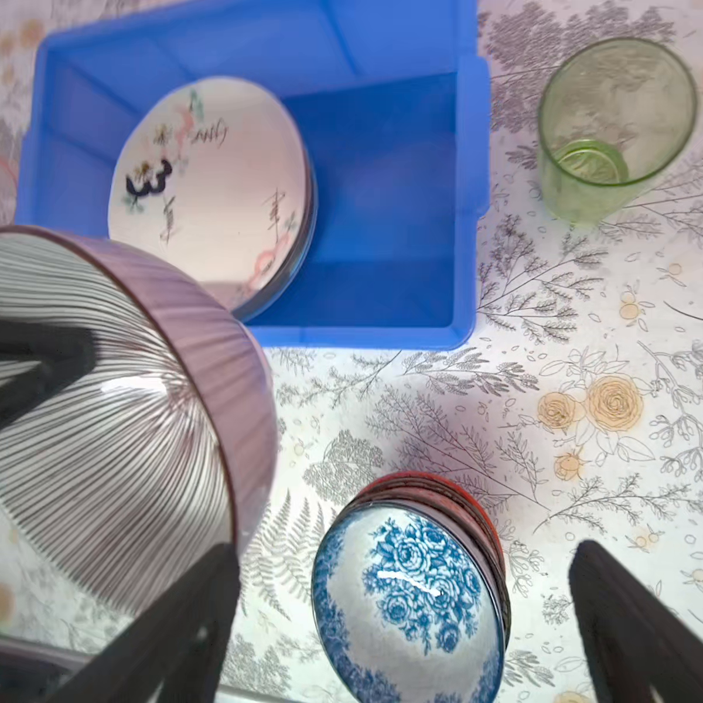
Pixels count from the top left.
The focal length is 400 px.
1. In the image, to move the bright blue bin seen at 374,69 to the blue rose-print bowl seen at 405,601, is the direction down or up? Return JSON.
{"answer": "down"}
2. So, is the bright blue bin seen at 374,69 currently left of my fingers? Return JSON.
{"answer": true}
